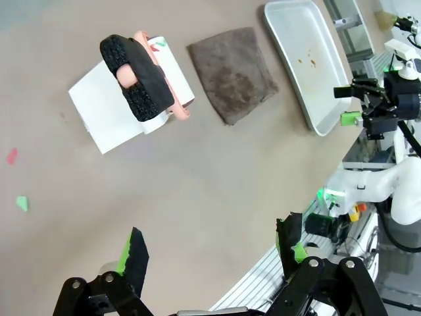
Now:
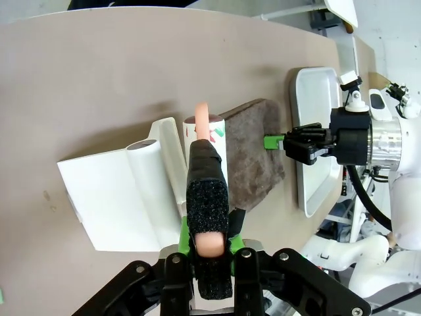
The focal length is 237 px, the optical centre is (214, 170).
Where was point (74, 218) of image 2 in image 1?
[83, 129]
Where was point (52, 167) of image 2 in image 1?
[65, 95]
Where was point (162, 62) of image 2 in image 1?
[134, 17]
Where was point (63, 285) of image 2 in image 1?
[78, 188]
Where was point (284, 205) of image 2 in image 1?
[290, 123]
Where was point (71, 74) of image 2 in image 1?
[70, 36]
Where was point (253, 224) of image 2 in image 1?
[257, 139]
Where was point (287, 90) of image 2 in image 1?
[261, 21]
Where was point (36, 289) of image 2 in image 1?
[55, 194]
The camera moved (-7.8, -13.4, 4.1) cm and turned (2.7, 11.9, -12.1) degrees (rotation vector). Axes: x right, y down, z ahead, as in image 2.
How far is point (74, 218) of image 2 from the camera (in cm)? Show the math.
Match in image 1: (83, 129)
Lens distortion: too large to triangulate
Estimated depth ≈ 20.9 cm
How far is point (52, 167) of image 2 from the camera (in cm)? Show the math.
Match in image 1: (65, 95)
Lens distortion: too large to triangulate
Estimated depth ≈ 18.8 cm
